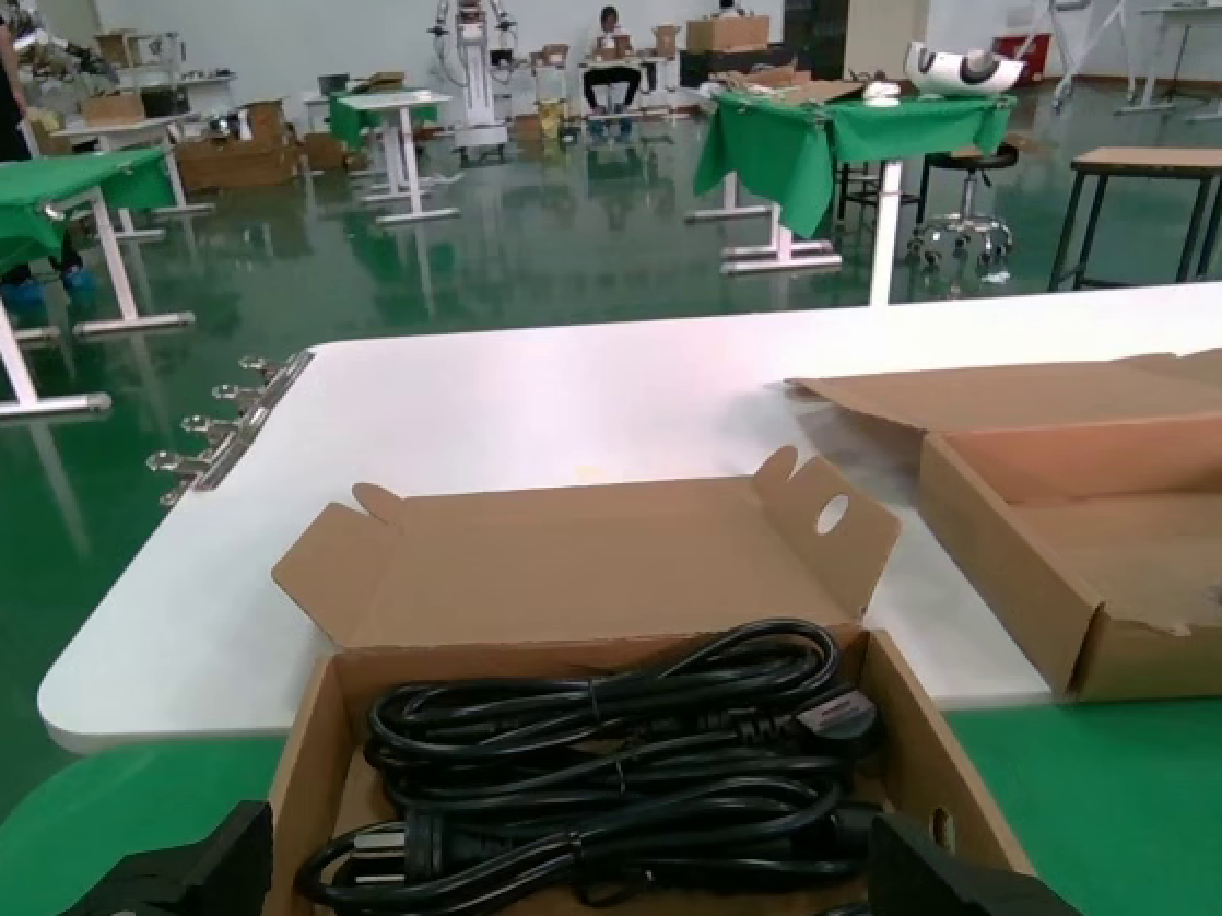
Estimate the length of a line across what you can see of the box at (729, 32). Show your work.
Physical size ~ 46.6 cm
Edges: (686, 35), (767, 31)
Apparent size = sqrt((767 - 686)**2 + (35 - 31)**2) = 81 px
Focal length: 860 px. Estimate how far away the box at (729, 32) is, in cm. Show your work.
Depth = focal length * physical size / apparent size = 860 * 46.6 / 81 = 494.8 cm
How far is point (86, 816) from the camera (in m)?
0.369
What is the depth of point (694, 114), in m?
6.344
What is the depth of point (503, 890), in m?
0.300
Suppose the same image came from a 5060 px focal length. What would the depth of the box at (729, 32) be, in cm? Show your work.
Depth = focal length * physical size / apparent size = 5060 * 46.6 / 81 = 2911.1 cm
